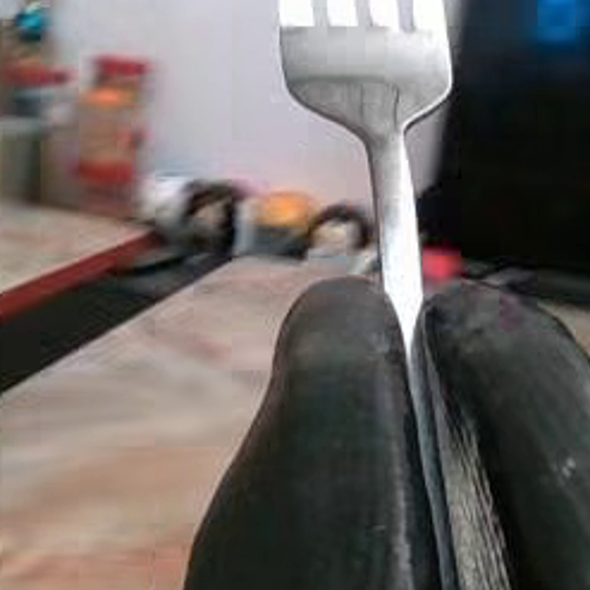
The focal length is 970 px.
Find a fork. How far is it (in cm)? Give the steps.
Pixel: (380, 75)
Edges: (285, 74), (450, 74)
Size in pixels = 450 - 285 = 165 px
Actual size ≈ 2.1 cm
Depth = focal length · actual size / size in pixels = 970 · 2.1 / 165 = 12.3 cm
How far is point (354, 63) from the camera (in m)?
0.125
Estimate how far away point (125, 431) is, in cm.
51.9
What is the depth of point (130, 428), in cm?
52.3
